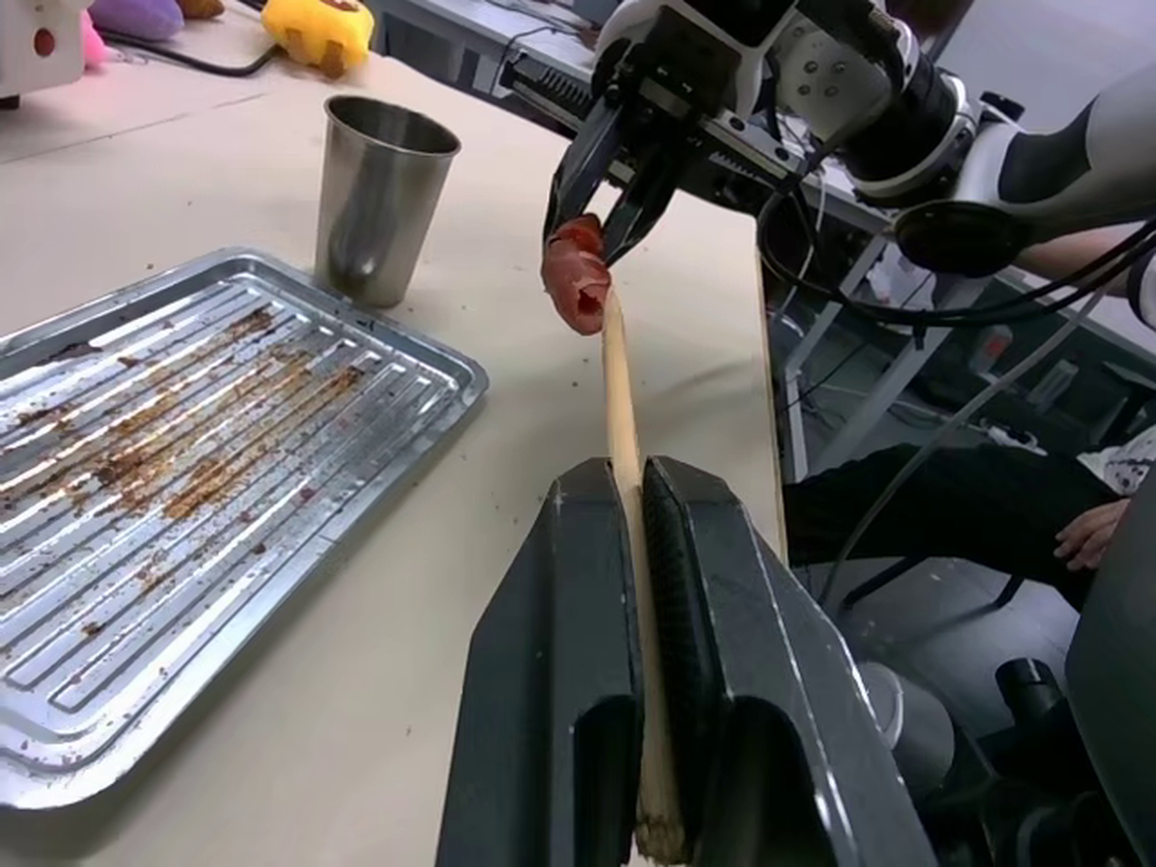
If you widened the canvas to add room next to the cup on the side away from the sausage, which edge would you extend, left or right?
Answer: left
If a grasp were aimed at the exact centre of this view, on which side of the cup would the gripper close, left or right?
Answer: right
Suppose the sausage and the cup were aligned directly in front of the lens, one behind the other. Which would hide the other, the cup or the sausage?
Answer: the sausage
If you ran a tape measure from the lens to each object, which of the cup or the sausage would give the larger reading?
Answer: the cup
